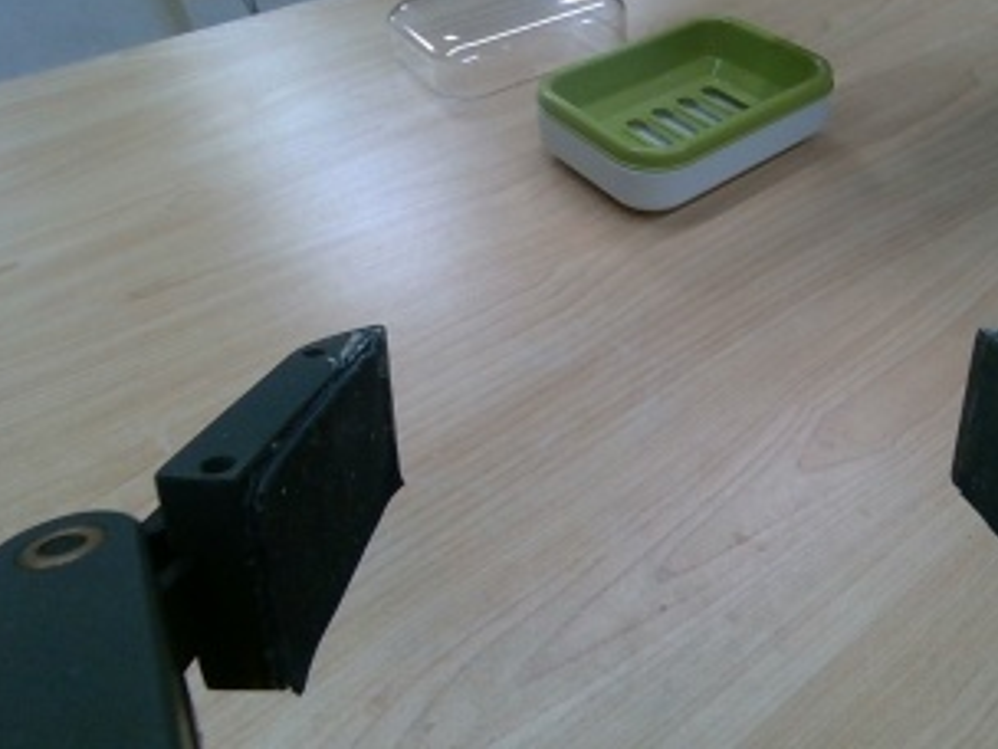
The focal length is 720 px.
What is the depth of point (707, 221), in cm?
32.3
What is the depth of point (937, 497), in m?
0.230
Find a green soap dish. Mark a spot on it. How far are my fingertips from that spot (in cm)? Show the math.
Where the fingertips would meet: at (667, 367), depth ≈ 11.2 cm
Green soap dish: at (677, 110), depth ≈ 35.9 cm
Ahead = object depth - fingertip depth = 35.9 - 11.2 = 24.7 cm
Right of the fingertips ≈ 2.7 cm
Down from the fingertips ≈ -12.6 cm
Distance = √(ahead² + right² + down²) = √(24.7² + 2.7² + (-12.6)²) = 27.9 cm
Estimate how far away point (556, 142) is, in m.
0.336
